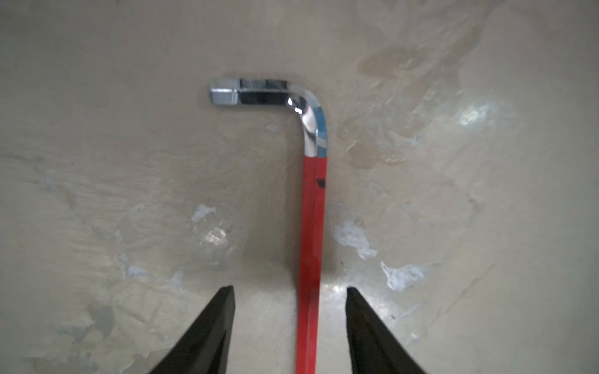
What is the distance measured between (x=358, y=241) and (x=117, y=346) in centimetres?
14.3

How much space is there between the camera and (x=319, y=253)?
0.097 metres

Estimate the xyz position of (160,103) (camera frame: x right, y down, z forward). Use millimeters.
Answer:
(-58, -33, 96)

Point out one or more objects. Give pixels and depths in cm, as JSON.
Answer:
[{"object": "red-sleeved hex key", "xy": [311, 227], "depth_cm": 9.4}]

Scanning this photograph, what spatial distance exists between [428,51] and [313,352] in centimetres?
14.2

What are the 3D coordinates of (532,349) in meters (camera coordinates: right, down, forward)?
(0.131, 0.084, 0.112)

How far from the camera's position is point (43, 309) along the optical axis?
114 mm

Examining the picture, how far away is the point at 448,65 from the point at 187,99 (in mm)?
117

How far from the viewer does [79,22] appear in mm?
91

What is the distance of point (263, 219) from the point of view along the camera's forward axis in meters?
0.104

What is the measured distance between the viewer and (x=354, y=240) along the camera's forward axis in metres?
0.105

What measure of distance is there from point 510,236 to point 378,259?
65 millimetres

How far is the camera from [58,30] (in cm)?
9.2

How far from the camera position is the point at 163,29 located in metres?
0.091

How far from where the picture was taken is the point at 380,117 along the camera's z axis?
9.6cm
